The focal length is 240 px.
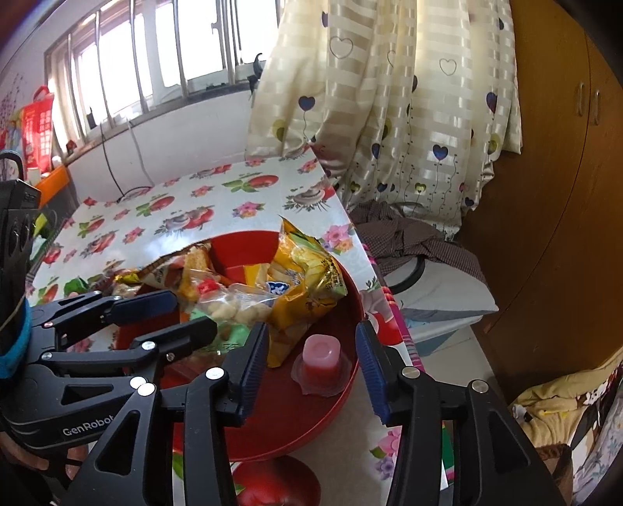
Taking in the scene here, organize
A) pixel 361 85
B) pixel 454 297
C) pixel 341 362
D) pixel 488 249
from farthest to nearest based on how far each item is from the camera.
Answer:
1. pixel 488 249
2. pixel 454 297
3. pixel 361 85
4. pixel 341 362

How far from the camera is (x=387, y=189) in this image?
0.713 m

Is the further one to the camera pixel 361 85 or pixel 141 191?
pixel 141 191

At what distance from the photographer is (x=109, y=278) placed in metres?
0.250

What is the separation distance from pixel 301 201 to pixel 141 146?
56.9 cm

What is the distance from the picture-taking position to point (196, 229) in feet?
1.180

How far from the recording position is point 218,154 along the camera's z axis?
23.65 inches

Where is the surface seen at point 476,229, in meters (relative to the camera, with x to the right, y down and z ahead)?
(0.611, -0.130, 0.727)

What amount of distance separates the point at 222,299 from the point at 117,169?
0.756 metres

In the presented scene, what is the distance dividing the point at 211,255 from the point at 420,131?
653mm

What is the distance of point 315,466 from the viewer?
130mm

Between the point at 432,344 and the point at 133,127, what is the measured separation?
121.0 cm

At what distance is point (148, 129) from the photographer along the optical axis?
49.7 centimetres

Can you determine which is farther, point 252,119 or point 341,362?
point 252,119

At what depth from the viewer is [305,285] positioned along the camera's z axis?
0.572 ft

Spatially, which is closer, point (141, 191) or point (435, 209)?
point (141, 191)

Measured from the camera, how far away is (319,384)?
159 mm

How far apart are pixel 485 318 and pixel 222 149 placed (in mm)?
1114

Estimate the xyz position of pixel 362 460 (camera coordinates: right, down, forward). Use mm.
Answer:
(38, 144, 130)

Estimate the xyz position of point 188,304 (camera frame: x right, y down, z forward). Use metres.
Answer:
(-0.105, 0.034, 0.186)

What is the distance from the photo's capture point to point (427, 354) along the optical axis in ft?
2.690

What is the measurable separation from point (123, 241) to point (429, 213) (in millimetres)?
858

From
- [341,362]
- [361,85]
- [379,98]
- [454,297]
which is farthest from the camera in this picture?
[454,297]
